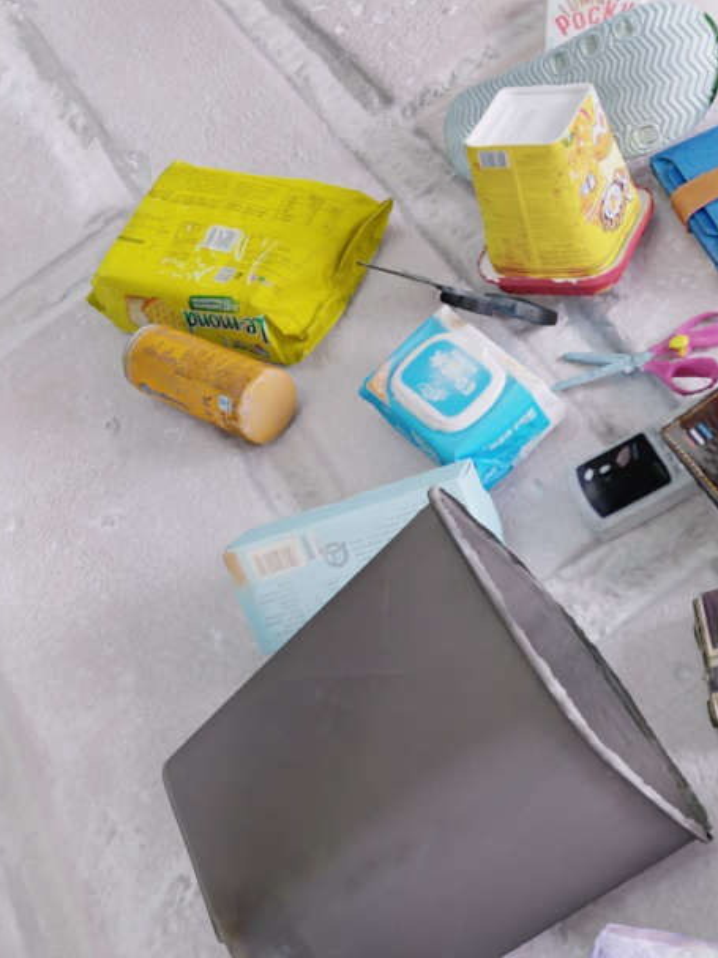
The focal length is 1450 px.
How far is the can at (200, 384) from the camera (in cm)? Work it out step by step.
Opposite edges: (129, 342), (294, 419)
Actual size parallel to the image plane: about 14.0 cm
Size in the image = sqrt((294 - 129)^2 + (419 - 342)^2) = 182 px
Depth = focal length * actual size / size in the image = 1450 * 14.0 / 182 = 111.5 cm
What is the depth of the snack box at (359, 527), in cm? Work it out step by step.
Opposite edges: (240, 602), (483, 482)
Actual size parallel to the image plane: about 17.6 cm
Size in the image = sqrt((483 - 240)^2 + (602 - 482)^2) = 271 px
Depth = focal length * actual size / size in the image = 1450 * 17.6 / 271 = 94.2 cm
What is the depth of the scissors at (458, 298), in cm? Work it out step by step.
Opposite edges: (363, 267), (556, 311)
Actual size parallel to the image plane: about 14.6 cm
Size in the image = sqrt((556 - 363)^2 + (311 - 267)^2) = 198 px
Depth = focal length * actual size / size in the image = 1450 * 14.6 / 198 = 106.9 cm
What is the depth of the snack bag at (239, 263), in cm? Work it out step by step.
Opposite edges: (119, 234), (359, 287)
Actual size parallel to the image plane: about 20.1 cm
Size in the image = sqrt((359 - 119)^2 + (287 - 234)^2) = 246 px
Depth = focal length * actual size / size in the image = 1450 * 20.1 / 246 = 118.5 cm
